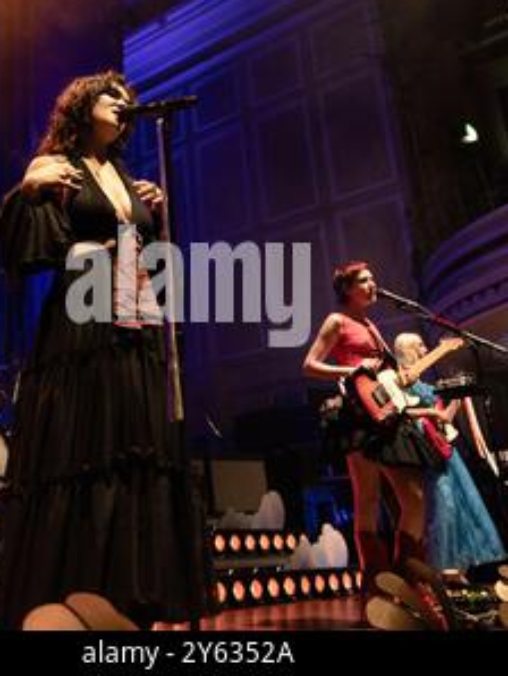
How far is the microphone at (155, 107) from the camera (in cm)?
199.6
